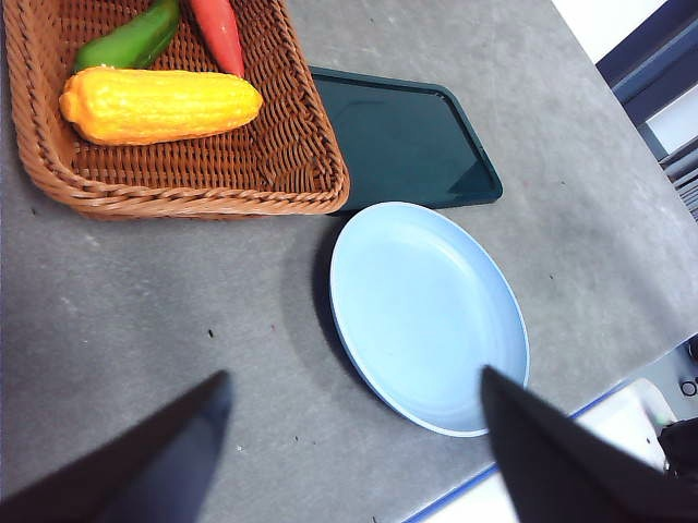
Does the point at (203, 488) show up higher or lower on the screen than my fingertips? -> lower
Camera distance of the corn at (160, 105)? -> approx. 30.8 cm
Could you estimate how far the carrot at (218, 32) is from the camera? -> approx. 39.3 cm
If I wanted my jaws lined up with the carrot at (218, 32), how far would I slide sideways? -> left 11.0 cm
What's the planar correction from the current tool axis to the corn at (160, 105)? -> left 12.2 cm / up 5.4 cm
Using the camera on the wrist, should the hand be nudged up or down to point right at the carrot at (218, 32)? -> up
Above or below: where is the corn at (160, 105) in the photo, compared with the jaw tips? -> above
